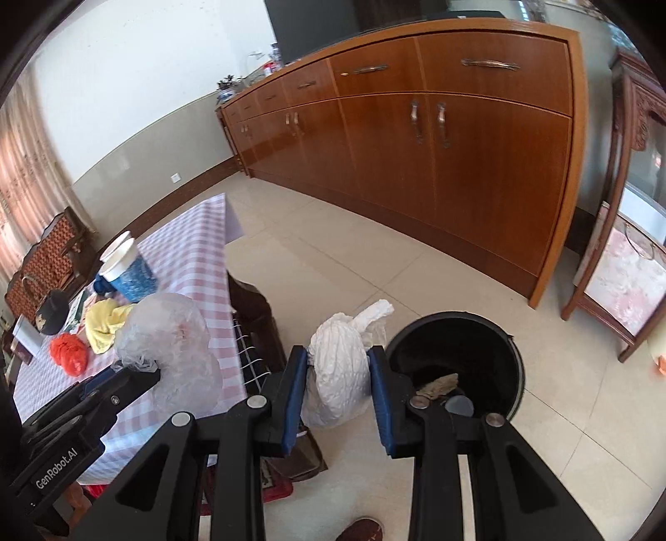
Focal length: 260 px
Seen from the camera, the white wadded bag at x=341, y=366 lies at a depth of 93 mm.
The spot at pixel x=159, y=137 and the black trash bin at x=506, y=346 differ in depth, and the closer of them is the black trash bin at x=506, y=346.
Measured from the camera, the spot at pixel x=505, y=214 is 547 mm away.
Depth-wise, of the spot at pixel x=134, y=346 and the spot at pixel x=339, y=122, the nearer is the spot at pixel x=134, y=346.
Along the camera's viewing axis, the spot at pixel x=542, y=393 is 441 mm out.
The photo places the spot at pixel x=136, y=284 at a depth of 255 mm.
